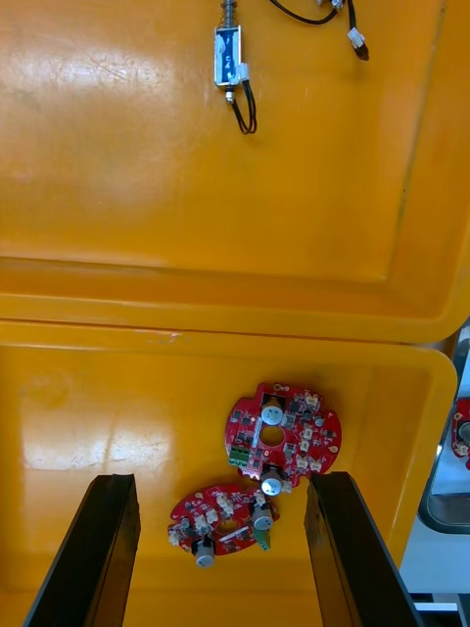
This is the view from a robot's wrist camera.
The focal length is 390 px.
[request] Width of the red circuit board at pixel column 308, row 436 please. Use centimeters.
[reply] 9.2 cm
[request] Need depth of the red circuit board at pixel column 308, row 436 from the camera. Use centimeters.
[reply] 29.7 cm
